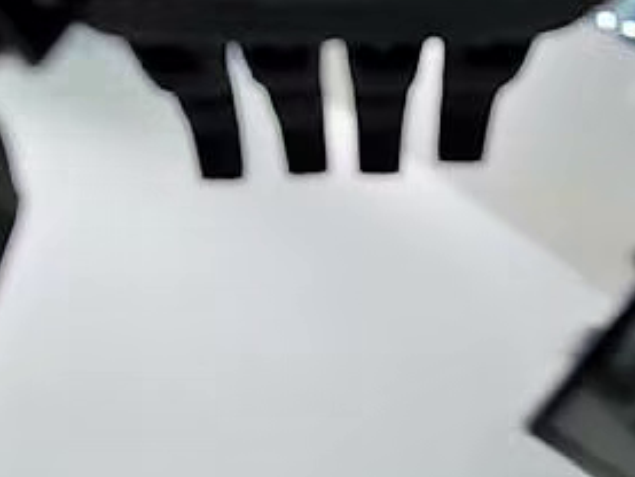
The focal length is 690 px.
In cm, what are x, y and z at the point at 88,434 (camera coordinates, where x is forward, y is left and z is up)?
(74.9, 23.6, -20.2)

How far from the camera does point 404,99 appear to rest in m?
0.111

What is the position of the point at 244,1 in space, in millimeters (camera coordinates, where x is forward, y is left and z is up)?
(70, 7, 24)

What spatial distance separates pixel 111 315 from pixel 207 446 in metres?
0.198

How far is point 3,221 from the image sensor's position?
0.264ft

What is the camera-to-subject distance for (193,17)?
0.071 metres

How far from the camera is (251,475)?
0.796 m

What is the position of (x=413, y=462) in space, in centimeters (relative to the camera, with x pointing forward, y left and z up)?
(92.1, -12.7, -29.2)

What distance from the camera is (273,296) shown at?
99.7 centimetres

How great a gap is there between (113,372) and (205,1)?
79.2cm

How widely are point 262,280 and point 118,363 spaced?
25.6 cm

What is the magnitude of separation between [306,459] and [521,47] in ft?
2.647

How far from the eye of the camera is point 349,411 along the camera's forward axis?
0.921 m

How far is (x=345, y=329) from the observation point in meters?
1.019

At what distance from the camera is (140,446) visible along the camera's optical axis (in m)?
0.766

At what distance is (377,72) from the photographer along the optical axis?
0.100 m
